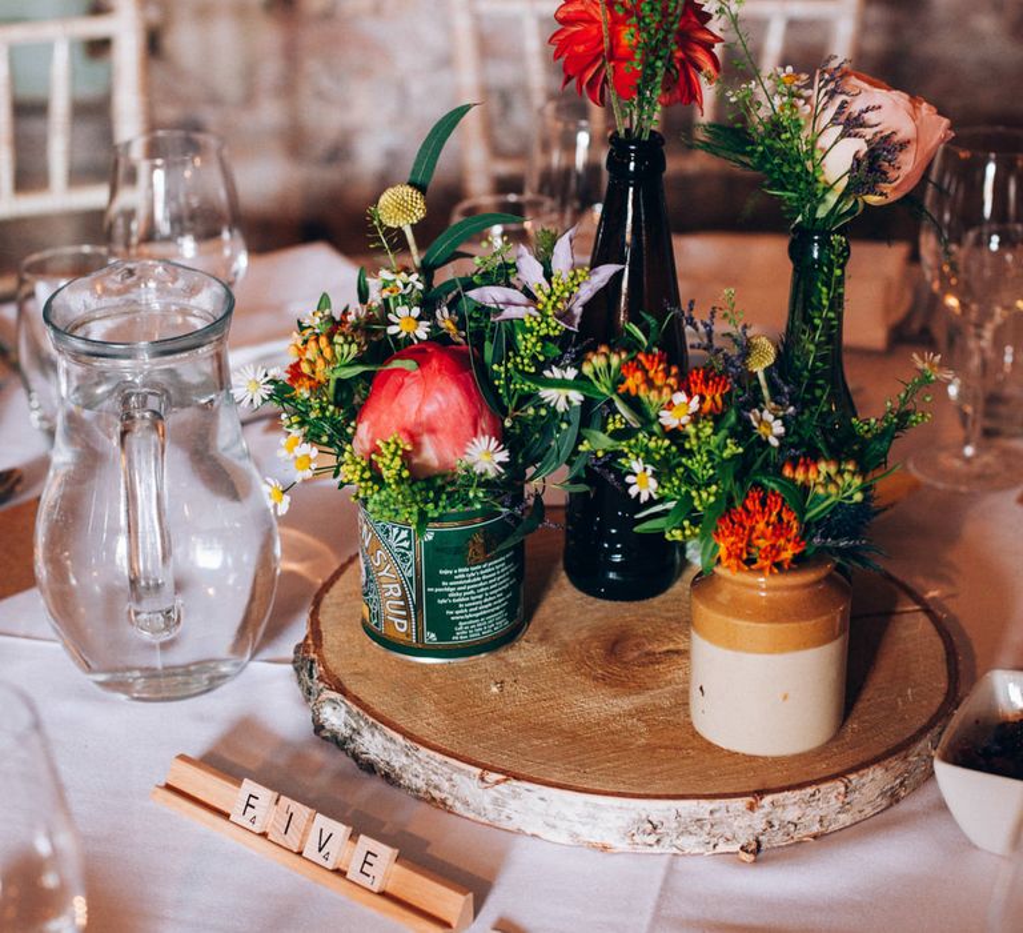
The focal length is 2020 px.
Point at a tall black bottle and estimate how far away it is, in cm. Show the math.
Location: (605, 321)
Endpoints: (613, 597), (641, 141)
Size in pixels = √((641 − 613)² + (597 − 141)²) = 457 px
Actual size ≈ 22.8 cm
Depth = focal length × actual size / size in pixels = 2020 × 22.8 / 457 = 100.8 cm
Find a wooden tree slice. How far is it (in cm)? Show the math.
Location: (625, 723)
Endpoints: (311, 701), (939, 733)
Size in pixels = √((939 − 311)² + (733 − 701)²) = 629 px
Actual size ≈ 29.5 cm
Depth = focal length × actual size / size in pixels = 2020 × 29.5 / 629 = 94.7 cm
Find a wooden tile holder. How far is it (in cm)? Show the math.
Location: (397, 893)
Endpoints: (163, 784), (466, 925)
Size in pixels = √((466 − 163)² + (925 − 784)²) = 334 px
Actual size ≈ 14.7 cm
Depth = focal length × actual size / size in pixels = 2020 × 14.7 / 334 = 88.9 cm
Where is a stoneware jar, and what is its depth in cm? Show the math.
Location: (769, 657)
Endpoints: (753, 753), (783, 571)
Size in pixels = √((783 − 753)² + (753 − 571)²) = 184 px
Actual size ≈ 8.3 cm
Depth = focal length × actual size / size in pixels = 2020 × 8.3 / 184 = 91.1 cm
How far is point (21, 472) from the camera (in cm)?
121.7
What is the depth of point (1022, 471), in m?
1.228
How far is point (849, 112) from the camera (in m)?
0.918
